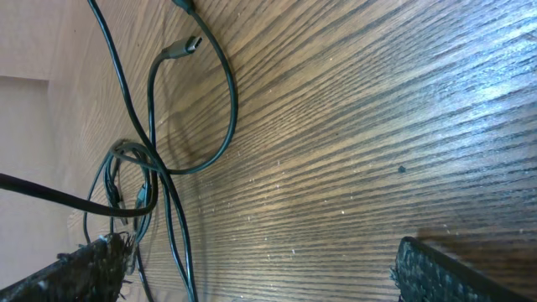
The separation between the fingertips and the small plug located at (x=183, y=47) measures 184mm.
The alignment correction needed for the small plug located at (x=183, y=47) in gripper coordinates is 68mm left and 55mm up.
